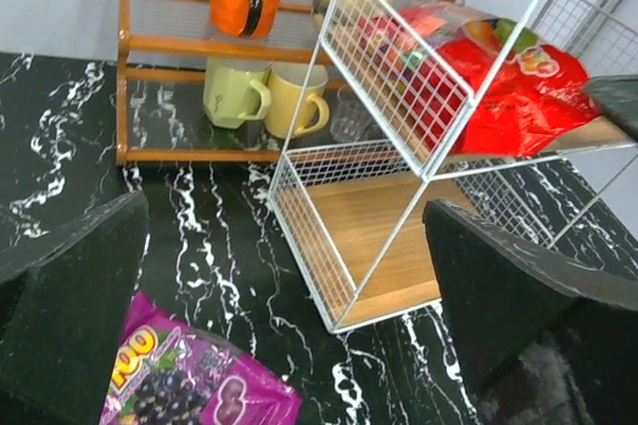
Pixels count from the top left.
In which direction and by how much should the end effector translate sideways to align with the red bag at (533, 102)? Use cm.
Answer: 17.8 centimeters to the right
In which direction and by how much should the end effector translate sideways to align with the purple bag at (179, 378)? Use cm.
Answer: 9.2 centimeters to the left
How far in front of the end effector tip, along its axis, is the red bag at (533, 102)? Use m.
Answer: about 0.171 meters
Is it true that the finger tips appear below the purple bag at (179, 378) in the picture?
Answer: no
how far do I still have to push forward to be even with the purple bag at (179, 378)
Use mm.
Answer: about 20 millimeters
